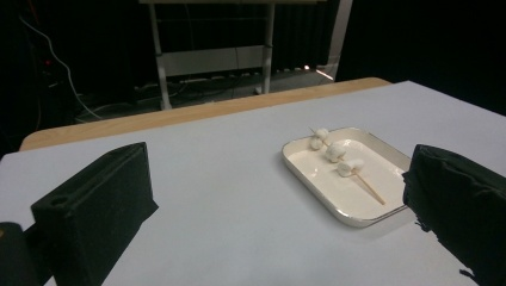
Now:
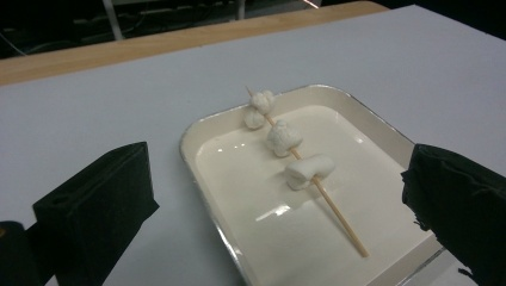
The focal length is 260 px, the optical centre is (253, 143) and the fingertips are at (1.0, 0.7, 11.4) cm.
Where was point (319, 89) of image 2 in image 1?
[351, 130]
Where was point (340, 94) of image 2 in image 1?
[363, 133]
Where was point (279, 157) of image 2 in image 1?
[333, 163]
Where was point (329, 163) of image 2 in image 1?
[362, 162]
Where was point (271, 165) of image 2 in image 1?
[329, 166]
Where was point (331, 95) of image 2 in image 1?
[358, 133]
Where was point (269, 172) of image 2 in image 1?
[328, 169]
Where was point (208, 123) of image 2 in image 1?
[293, 144]
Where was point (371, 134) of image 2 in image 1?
[385, 155]
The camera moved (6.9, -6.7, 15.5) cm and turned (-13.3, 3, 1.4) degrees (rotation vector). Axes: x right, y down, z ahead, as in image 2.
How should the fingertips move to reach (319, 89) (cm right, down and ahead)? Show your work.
Same point in image 1: (351, 130)
Lens distortion: small
Corrected for the turn = (351, 130) rotated by (13.3, -3, -1.4) degrees = (338, 66)
Disparity in y = 66 − 89 = -23 px
Pixels from centre = 66 − 143 = -77 px
Depth = (focal length × move down − pixels from centre × move ahead) / disparity = (260 × (-6.7) − (-77) × 15.5) / (-23) = (-1742 − (-1193.5)) / (-23) = -548.5 / (-23) = 23.8 cm
Right of the camera = (x − centre x) × depth / focal length = (319 − 253) × 23.8 / 260 = 6.0 cm
Down from the camera = (y − centre y) × depth / focal length = (89 − 143) × 23.8 / 260 = -4.9 cm
From the fingertips = (right, down, depth) − fingertips = (6.0, -4.9, 23.8) − (1.0, 0.7, 11.4) = (5.0, -5.6, 12.4) cm
Would closing now pinch that exact spot? no
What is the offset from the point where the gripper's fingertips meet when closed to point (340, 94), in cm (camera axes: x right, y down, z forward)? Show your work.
Same point in image 1: (363, 133)
Lens distortion: small
Corrected for the turn = (363, 133) rotated by (13.3, -3, -1.4) degrees = (350, 69)
Disparity in y = 69 − 94 = -25 px
Pixels from centre = 69 − 143 = -74 px
Depth = (focal length × move down − pixels from centre × move ahead) / disparity = (260 × (-6.7) − (-74) × 15.5) / (-25) = (-1742 − (-1147)) / (-25) = -595 / (-25) = 23.8 cm
Right of the camera = (x − centre x) × depth / focal length = (340 − 253) × 23.8 / 260 = 8.0 cm
Down from the camera = (y − centre y) × depth / focal length = (94 − 143) × 23.8 / 260 = -4.5 cm
From the fingertips = (right, down, depth) − fingertips = (8.0, -4.5, 23.8) − (1.0, 0.7, 11.4) = (7.0, -5.2, 12.4) cm
Would closing now pinch that exact spot? no
